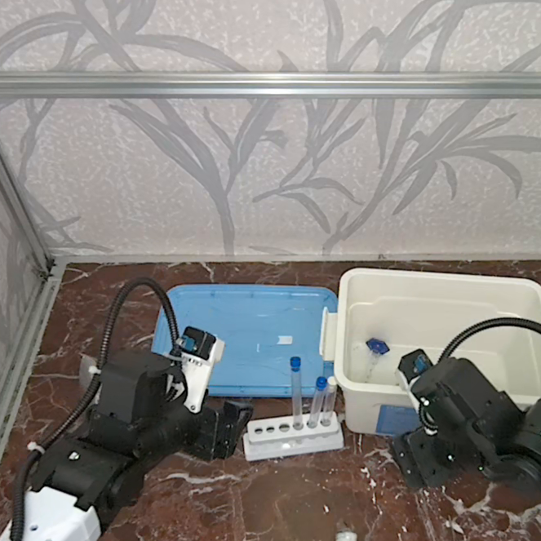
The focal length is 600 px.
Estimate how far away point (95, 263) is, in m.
1.255
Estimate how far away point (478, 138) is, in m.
1.084
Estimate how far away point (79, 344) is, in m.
1.117
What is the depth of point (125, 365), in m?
0.599
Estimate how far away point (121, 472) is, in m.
0.562
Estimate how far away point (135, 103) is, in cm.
102.0
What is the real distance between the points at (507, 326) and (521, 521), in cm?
40.1
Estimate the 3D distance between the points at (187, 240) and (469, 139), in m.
0.594
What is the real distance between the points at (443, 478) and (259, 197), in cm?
69.3
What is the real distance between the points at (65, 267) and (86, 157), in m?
0.261
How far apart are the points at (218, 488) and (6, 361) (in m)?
0.519
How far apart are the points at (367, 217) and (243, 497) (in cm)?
60.7
